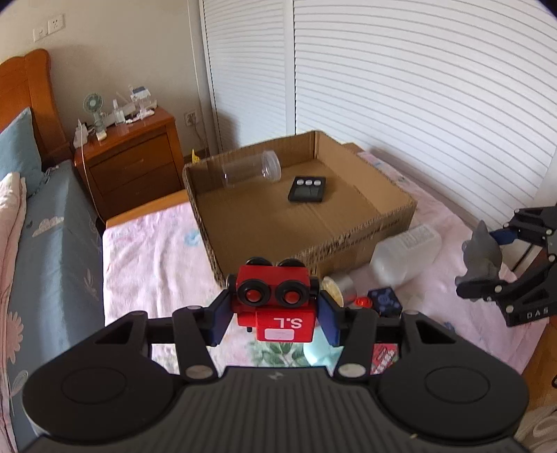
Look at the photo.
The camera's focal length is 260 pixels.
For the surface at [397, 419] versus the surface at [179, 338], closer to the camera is the surface at [397, 419].
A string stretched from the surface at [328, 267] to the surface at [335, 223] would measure nine centimetres.
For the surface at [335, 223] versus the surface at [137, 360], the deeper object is the surface at [335, 223].
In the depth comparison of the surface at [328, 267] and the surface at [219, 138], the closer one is the surface at [328, 267].
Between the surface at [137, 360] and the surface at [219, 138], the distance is one hundred fifty-nine centimetres.
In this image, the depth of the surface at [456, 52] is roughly thirty-one centimetres.
